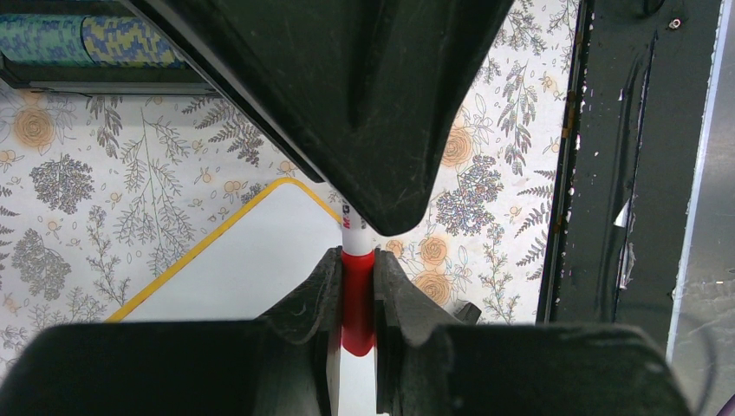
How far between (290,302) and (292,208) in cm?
24.5

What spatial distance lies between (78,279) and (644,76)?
605mm

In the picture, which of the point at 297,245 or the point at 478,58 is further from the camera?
the point at 297,245

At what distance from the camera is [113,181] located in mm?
371

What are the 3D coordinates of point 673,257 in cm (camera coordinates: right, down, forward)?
(31.2, 4.7, 37.8)

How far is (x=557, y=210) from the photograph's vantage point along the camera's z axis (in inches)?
14.79

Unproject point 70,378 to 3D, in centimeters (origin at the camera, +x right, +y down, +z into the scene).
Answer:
(-2.5, 1.4, 3.1)

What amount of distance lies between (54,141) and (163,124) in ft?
0.366

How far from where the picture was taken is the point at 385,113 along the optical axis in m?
0.071

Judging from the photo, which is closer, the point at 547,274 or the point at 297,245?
the point at 297,245

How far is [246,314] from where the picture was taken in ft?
0.847

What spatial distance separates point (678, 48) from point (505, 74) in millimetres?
166

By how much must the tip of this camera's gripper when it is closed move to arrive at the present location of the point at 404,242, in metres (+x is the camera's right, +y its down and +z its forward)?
(0.038, 0.012, 0.230)

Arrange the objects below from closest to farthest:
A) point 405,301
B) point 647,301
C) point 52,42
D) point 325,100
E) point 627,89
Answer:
point 325,100
point 405,301
point 52,42
point 627,89
point 647,301

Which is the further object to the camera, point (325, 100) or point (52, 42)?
point (52, 42)

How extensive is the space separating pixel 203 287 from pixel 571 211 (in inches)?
13.55

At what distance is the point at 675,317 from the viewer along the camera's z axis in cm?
38.6

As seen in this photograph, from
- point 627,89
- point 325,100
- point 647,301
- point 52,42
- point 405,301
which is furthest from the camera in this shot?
point 647,301

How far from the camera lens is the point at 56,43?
292 mm

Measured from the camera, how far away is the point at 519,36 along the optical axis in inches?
13.99

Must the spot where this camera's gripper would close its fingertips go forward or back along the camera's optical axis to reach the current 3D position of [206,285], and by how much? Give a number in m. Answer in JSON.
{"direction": "forward", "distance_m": 0.104}

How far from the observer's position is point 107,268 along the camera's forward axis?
15.02 inches

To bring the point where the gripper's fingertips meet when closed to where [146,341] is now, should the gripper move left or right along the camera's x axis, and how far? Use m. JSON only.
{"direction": "left", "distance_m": 0.018}

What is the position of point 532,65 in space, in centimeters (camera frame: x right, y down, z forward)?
(15.8, -14.2, 35.9)

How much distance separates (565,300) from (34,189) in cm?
55.5

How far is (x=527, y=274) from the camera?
383mm

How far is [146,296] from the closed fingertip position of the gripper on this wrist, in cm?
16.3
